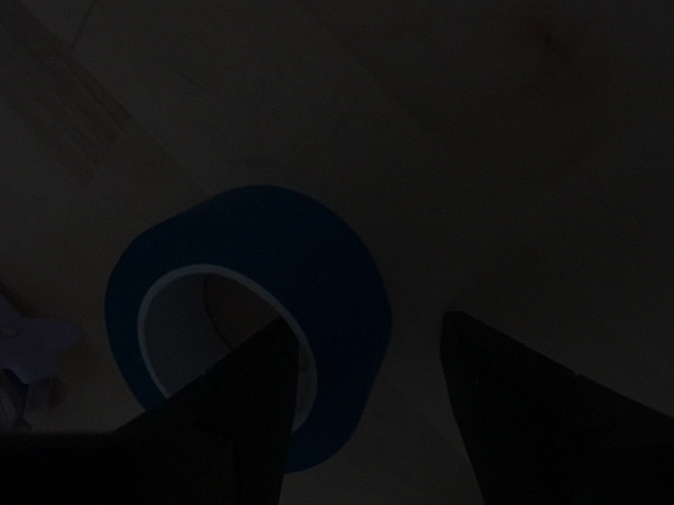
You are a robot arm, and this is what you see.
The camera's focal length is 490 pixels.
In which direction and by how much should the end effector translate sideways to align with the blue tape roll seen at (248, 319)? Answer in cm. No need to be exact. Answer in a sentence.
It comes to 3 cm left.
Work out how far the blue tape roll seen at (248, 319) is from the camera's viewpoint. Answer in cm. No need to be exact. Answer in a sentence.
It's about 12 cm away.
